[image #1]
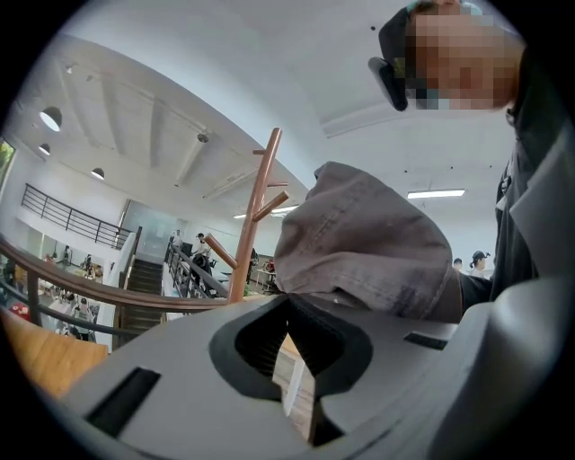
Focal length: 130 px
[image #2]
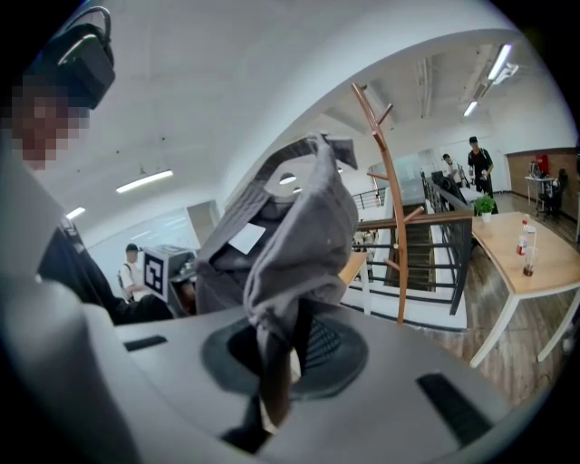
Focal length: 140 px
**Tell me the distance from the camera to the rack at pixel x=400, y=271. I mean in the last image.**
18.9 inches

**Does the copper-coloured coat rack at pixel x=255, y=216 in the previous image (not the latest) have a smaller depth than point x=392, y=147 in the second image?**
yes

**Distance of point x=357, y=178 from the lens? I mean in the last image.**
243.3 inches

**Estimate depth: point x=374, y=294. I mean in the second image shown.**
49.4 inches

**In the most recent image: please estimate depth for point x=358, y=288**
54.9 inches

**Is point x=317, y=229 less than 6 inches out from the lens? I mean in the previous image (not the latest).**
yes

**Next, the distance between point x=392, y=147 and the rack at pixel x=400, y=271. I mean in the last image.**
265.1 inches

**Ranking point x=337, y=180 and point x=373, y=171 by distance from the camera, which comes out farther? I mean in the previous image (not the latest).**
point x=373, y=171

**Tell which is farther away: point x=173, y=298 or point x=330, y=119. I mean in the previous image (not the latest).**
point x=330, y=119

